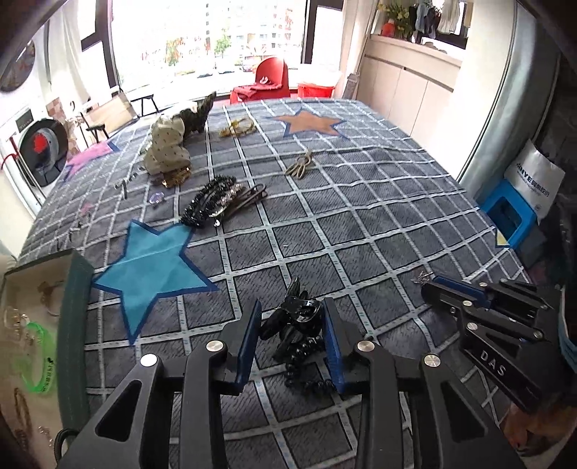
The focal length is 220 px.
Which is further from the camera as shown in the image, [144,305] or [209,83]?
[209,83]

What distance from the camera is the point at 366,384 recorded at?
64 mm

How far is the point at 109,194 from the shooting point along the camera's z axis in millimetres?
227

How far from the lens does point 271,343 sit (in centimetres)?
14.1

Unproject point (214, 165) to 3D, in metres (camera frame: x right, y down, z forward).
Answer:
(-0.097, -0.104, 0.258)

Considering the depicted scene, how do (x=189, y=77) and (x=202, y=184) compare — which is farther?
(x=189, y=77)

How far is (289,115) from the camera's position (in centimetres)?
36.9

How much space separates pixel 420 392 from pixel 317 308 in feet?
0.234

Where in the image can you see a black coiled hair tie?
(306, 375)

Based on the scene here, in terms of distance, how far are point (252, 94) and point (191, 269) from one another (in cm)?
149.5

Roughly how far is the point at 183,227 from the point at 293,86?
1.919m

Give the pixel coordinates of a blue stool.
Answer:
(509, 217)

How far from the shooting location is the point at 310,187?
0.238 metres

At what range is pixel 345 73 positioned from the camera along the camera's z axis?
4.983ft

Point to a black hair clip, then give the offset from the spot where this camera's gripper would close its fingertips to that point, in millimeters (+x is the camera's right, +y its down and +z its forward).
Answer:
[294, 317], offset (2, 3, -16)

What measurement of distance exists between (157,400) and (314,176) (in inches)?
9.90

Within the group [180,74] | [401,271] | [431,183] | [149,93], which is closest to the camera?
[401,271]

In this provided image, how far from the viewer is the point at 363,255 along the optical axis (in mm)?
188

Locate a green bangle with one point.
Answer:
[35,360]

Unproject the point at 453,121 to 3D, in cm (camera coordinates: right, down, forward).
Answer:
(90.4, -69.9, 84.7)

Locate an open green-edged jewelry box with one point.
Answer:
(72, 324)

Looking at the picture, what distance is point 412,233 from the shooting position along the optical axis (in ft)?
0.683
